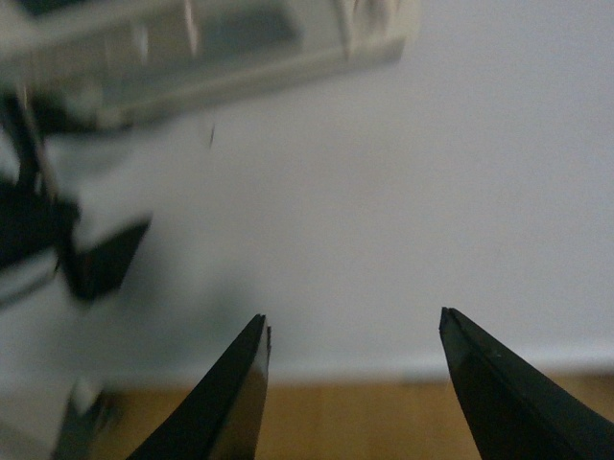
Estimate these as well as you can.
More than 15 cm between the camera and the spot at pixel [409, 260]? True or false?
true
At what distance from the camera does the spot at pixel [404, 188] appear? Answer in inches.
I'd estimate 13 in.
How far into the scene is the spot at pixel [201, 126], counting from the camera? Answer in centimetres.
44 cm from the camera.
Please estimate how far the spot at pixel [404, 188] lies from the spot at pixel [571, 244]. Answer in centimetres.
13 cm
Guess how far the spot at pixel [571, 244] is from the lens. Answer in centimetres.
28 cm, roughly.
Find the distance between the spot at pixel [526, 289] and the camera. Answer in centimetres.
Somewhere near 27 cm.
